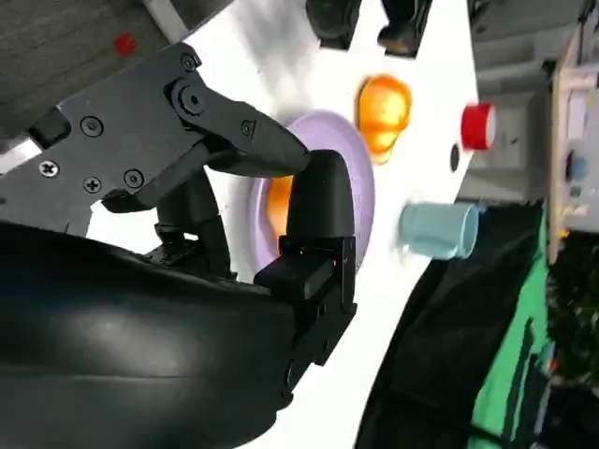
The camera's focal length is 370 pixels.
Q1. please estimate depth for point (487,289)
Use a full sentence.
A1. The distance between the camera and point (487,289) comes out to 39.7 inches.

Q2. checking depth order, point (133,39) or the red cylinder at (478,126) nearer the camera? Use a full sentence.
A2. Depth-wise, of point (133,39) and the red cylinder at (478,126), the nearer is the red cylinder at (478,126).

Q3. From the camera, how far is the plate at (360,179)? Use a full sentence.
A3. The distance between the camera and the plate at (360,179) comes out to 16.6 inches.

